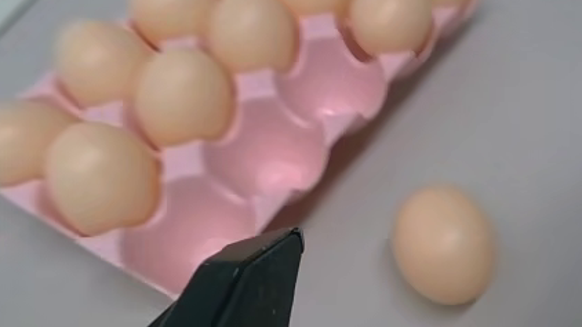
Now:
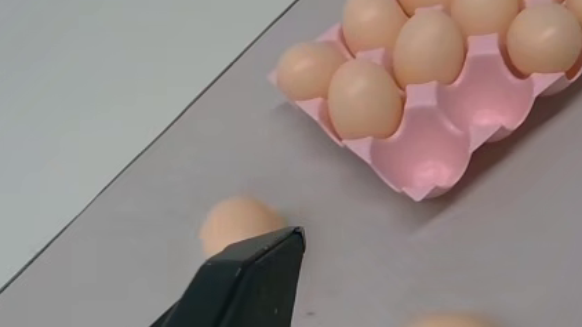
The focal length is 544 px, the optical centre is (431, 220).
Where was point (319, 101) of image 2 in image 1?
[34, 185]
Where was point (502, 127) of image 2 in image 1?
[295, 190]
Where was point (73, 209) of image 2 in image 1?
out of view
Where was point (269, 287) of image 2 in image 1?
on the gripper
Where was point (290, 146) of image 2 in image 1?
[7, 247]
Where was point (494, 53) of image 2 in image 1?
[270, 94]
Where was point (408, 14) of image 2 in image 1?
[155, 48]
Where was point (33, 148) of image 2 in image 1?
out of view
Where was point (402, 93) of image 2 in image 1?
[156, 156]
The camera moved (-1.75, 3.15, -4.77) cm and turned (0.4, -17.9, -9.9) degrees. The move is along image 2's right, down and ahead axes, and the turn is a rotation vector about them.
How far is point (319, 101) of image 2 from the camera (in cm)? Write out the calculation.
In image 1: (34, 185)
Lens distortion: too large to triangulate
Depth ≈ 28.9 cm
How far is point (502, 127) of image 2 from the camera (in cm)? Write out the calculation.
In image 1: (295, 190)
Lens distortion: small
With the camera's turn undone = (295, 190) rotated by (-0.4, 17.9, 9.9) degrees = (474, 187)
Parallax in y = 187 - 127 = 60 px
Pixels from centre = 187 - 220 = -33 px
Depth = (focal length × move down - pixels from centre × move ahead) / parallax = (544 × 3.15 - (-33) × (-4.77)) / 60 = (1713.6 - 157.41) / 60 = 1556.19 / 60 = 25.9 cm
